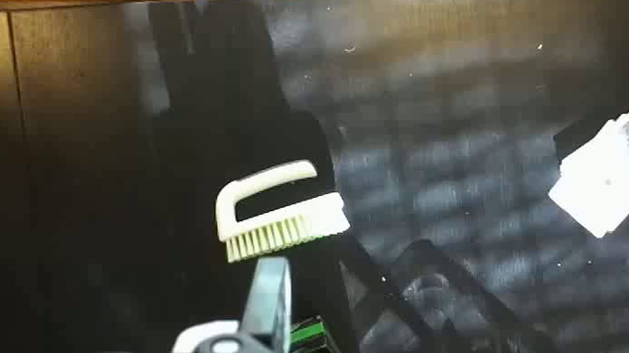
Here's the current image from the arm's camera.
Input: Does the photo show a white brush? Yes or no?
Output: yes
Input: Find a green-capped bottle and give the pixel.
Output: This image doesn't seem to have a green-capped bottle in it.
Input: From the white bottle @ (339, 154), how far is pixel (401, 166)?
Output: I don't see the white bottle anywhere in the frame.
